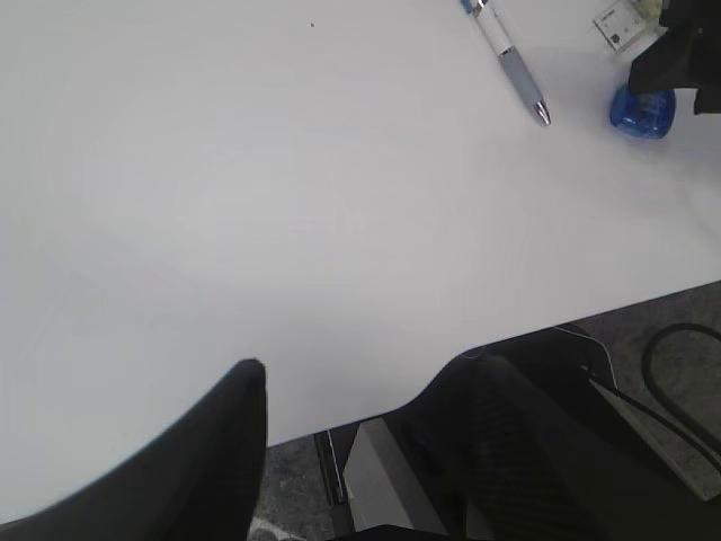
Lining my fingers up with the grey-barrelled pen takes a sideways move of 3.4 inches right.
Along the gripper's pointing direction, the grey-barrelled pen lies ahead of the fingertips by 11.4 inches.
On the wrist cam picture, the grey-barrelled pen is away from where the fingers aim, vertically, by 2.8 inches up.
